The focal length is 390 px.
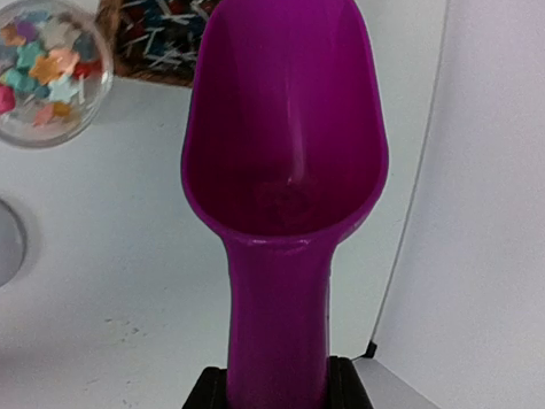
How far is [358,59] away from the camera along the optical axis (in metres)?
0.121

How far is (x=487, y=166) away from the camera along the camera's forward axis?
489 mm

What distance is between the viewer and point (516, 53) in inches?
17.05

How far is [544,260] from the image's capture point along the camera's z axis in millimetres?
426

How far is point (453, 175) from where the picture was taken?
53.5 cm

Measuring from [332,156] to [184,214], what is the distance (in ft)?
0.863

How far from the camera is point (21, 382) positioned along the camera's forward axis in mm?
317

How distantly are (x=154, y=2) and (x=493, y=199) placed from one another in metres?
0.476

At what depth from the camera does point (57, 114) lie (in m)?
0.253

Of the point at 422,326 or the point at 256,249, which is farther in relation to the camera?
the point at 422,326

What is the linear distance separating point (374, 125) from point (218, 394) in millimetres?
82

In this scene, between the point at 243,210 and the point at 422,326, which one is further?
the point at 422,326

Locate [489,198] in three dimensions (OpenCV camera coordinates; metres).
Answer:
(0.299, -0.006, 0.489)

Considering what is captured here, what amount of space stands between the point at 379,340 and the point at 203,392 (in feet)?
2.147

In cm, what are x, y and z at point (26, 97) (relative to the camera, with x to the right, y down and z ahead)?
(-17.4, -7.4, 23.5)

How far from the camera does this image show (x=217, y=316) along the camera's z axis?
43.1 centimetres

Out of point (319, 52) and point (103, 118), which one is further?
point (103, 118)

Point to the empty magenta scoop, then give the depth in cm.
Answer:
(283, 114), 13.5 cm
